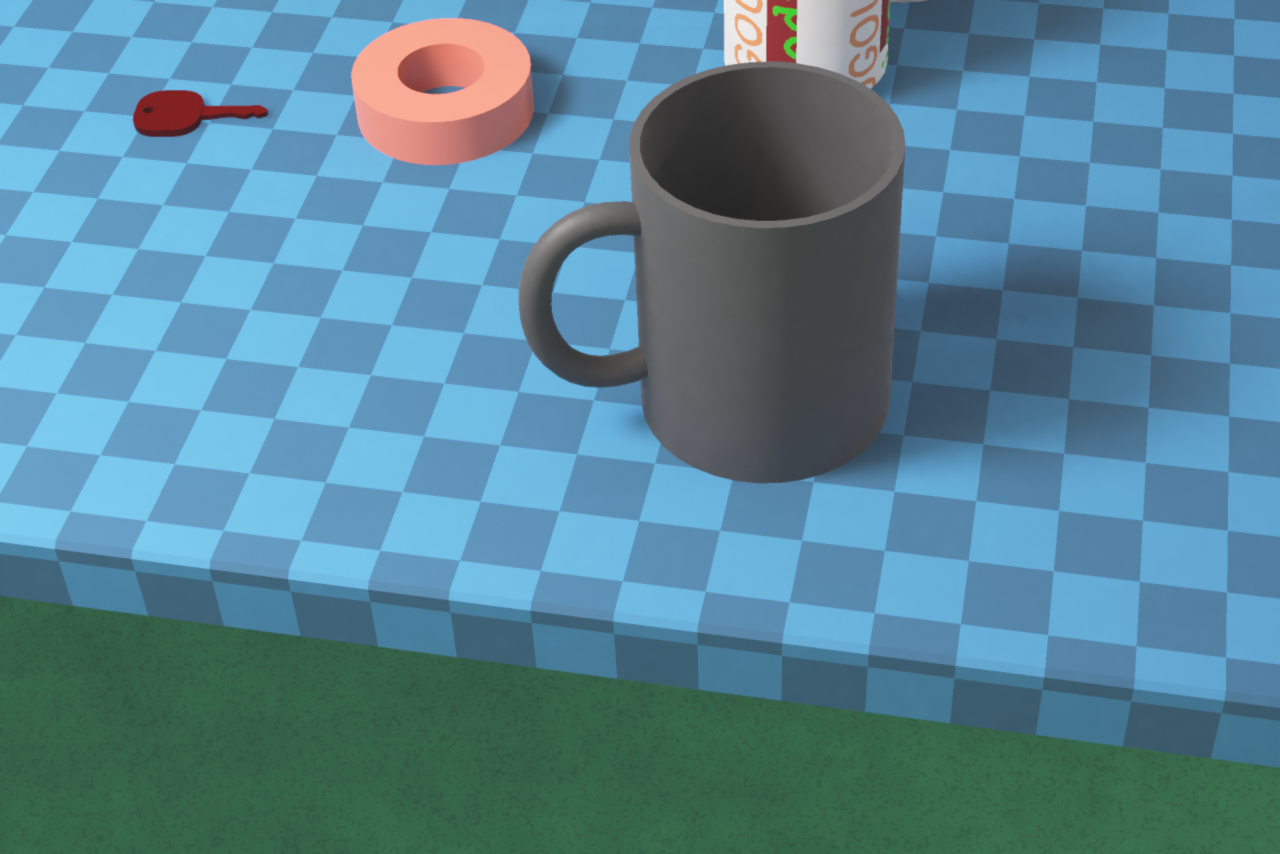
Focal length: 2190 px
the key at column 183, row 113 range from camera	32 inches
depth at the surface at column 751, row 40	31 inches
closer: the surface at column 446, row 176 or the mug at column 749, row 297	the mug at column 749, row 297
